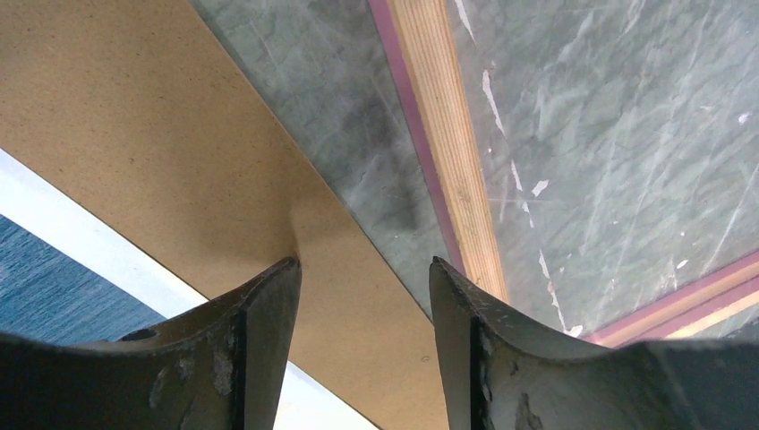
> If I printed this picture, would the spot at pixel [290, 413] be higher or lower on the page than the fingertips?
lower
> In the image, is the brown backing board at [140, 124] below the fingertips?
no
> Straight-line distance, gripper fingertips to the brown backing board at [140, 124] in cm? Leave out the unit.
8.6
